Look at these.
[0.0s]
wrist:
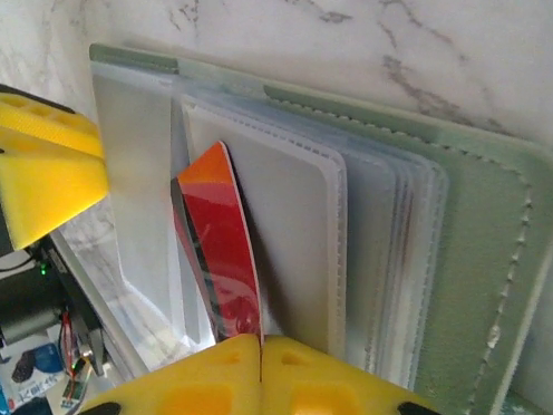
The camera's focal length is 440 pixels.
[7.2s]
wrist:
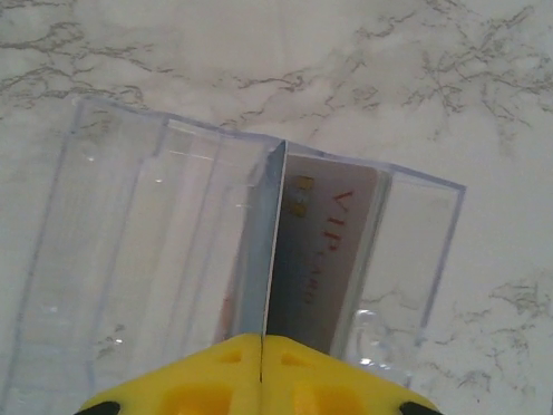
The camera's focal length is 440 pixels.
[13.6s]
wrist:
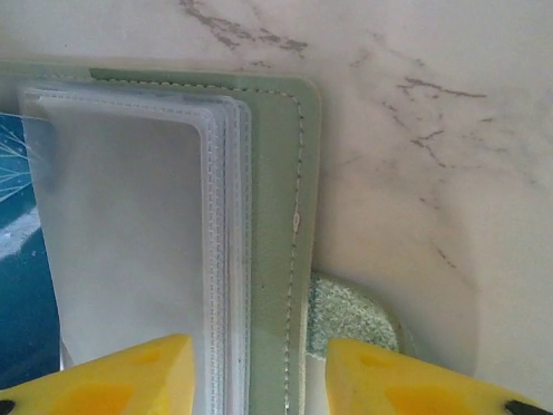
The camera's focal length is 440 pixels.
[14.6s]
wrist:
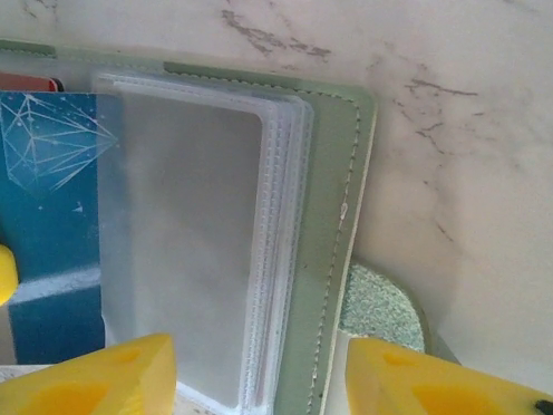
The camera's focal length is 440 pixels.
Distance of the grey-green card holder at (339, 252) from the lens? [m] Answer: approx. 0.113 m
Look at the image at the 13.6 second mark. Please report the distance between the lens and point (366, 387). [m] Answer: approx. 0.070 m
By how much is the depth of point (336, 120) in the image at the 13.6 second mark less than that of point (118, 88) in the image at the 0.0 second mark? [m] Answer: 0.049 m
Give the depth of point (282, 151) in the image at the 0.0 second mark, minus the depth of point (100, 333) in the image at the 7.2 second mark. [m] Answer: -0.100 m
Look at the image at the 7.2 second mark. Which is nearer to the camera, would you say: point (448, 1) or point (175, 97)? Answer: point (175, 97)
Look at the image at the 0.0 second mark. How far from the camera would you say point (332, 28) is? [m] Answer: approx. 0.078 m
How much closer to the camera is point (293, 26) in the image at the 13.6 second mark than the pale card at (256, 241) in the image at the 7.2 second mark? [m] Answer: 0.119 m
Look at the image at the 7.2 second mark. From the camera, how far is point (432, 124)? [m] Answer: approx. 0.228 m
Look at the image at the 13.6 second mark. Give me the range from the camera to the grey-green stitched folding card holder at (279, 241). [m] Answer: approx. 0.093 m
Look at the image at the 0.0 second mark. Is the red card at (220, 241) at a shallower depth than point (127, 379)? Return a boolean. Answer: true
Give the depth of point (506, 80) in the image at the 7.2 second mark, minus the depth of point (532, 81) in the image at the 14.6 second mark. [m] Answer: 0.157 m
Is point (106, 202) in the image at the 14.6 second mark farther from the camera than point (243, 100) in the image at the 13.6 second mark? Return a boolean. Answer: true
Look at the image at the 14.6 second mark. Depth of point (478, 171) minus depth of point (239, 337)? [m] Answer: approx. -0.033 m
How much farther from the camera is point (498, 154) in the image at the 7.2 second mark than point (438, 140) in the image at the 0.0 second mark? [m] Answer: 0.179 m
